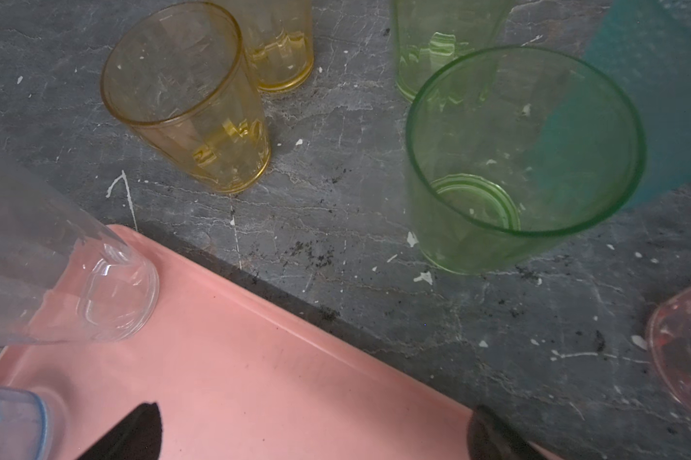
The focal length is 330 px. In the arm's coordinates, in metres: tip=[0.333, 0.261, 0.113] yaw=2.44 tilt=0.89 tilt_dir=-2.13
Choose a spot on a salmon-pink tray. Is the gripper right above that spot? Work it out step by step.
Salmon-pink tray: at (302, 433)
Where the gripper would land: (340, 402)
Error right in the image ≈ -0.023 m
Error up in the image ≈ -0.015 m
Image right, in the arm's axes = (cos(yaw), sin(yaw)) = (cos(2.44), sin(2.44)) = (-0.764, 0.645)
Image up, in the arm's axes = (-sin(yaw), cos(yaw)) = (-0.645, -0.764)
Move = error right * image right + error up * image up = -0.023 * (-0.764, 0.645) + (-0.015) * (-0.645, -0.764) = (0.027, -0.003) m
Target = tip + move = (0.333, 0.261) + (0.027, -0.003) = (0.360, 0.258) m
Length of the move = sqrt(0.027^2 + (-0.003)^2) = 0.027 m
Lined up (within 0.02 m)? 0.027 >= 0.02, so no
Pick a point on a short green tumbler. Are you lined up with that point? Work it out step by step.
Short green tumbler: at (529, 169)
Where the gripper would land: (340, 402)
Error right in the image ≈ 0.112 m
Error up in the image ≈ 0.110 m
Image right, in the arm's axes = (cos(yaw), sin(yaw)) = (cos(2.44), sin(2.44)) = (-0.764, 0.645)
Image up, in the arm's axes = (-sin(yaw), cos(yaw)) = (-0.645, -0.764)
Move = error right * image right + error up * image up = 0.112 * (-0.764, 0.645) + 0.110 * (-0.645, -0.764) = (-0.157, -0.012) m
Target = tip + move = (0.333, 0.261) + (-0.157, -0.012) = (0.176, 0.249) m
Length of the move = sqrt((-0.157)^2 + (-0.012)^2) = 0.157 m
Lined up (within 0.02 m)? 0.157 >= 0.02, so no
